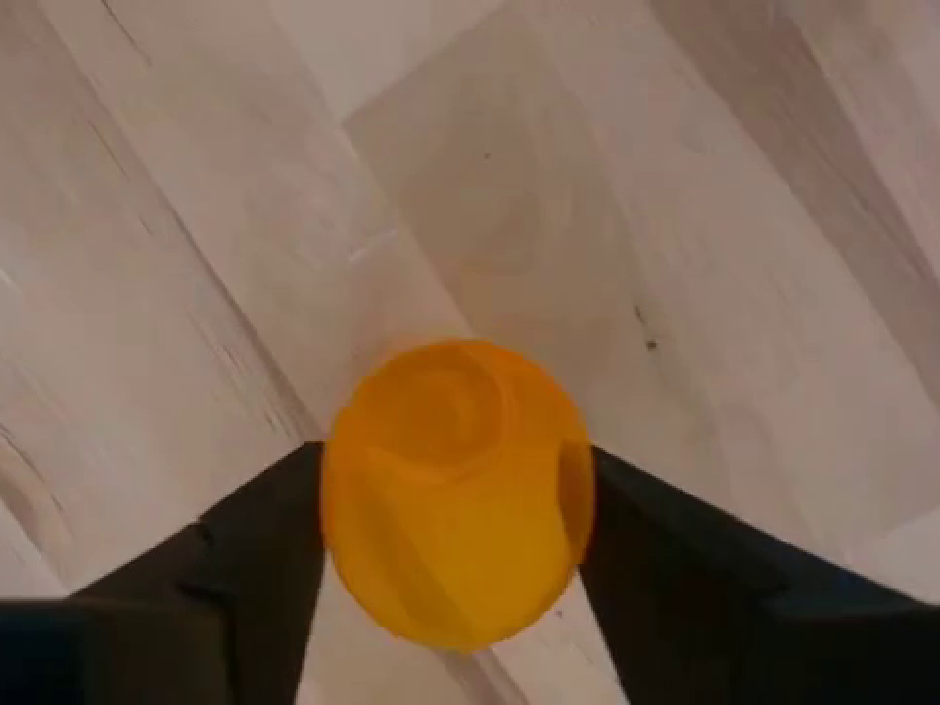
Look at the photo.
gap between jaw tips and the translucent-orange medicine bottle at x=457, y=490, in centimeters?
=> 1.8
